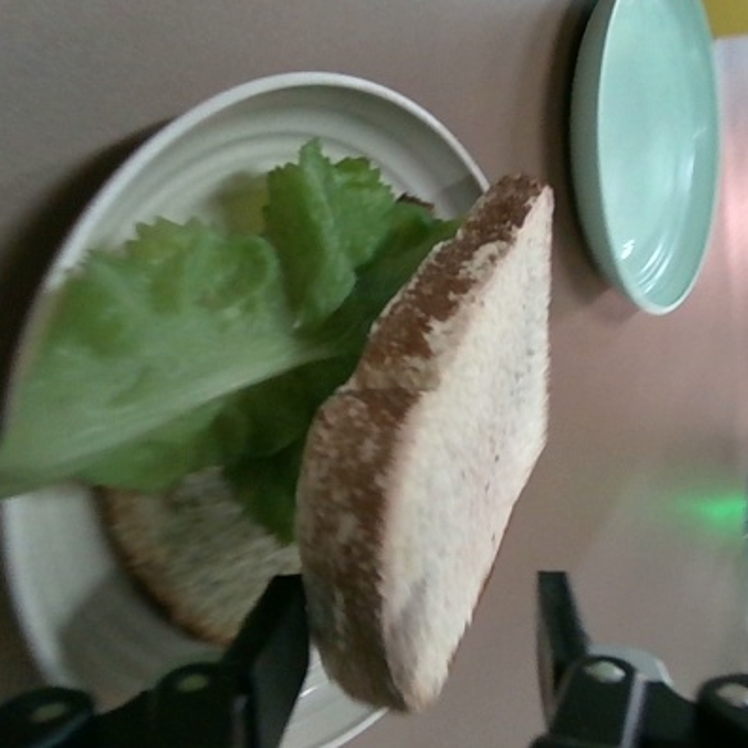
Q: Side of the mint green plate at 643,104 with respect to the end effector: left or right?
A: Right, I think.
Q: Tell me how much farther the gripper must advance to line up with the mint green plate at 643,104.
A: 29.5 centimeters ahead.
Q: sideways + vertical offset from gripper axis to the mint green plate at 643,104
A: Move the gripper 11.4 centimeters to the right and 17.6 centimeters up.
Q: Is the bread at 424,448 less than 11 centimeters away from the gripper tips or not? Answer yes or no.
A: Yes.
